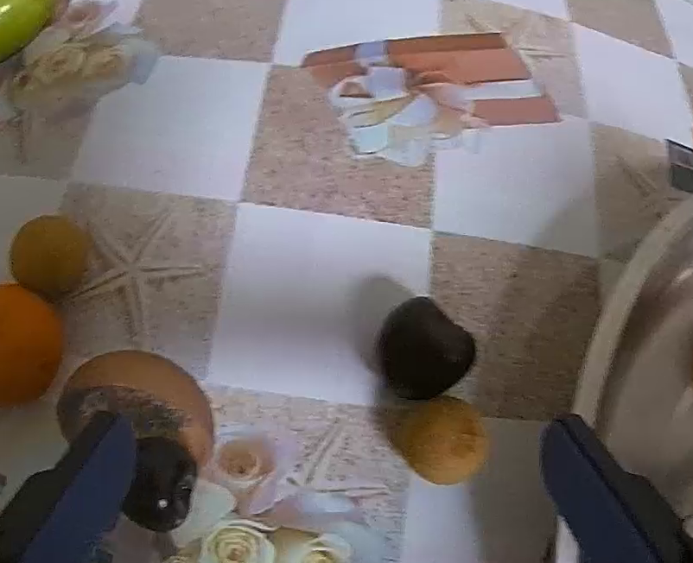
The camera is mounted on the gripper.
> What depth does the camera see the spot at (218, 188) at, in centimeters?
17.8 cm
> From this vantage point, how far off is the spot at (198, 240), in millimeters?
172 mm
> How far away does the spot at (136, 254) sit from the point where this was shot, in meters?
0.169 m
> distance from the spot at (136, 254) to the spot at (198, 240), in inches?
0.9 in
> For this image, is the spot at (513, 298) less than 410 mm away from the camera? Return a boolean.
true
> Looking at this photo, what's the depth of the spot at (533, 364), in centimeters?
17.0 cm
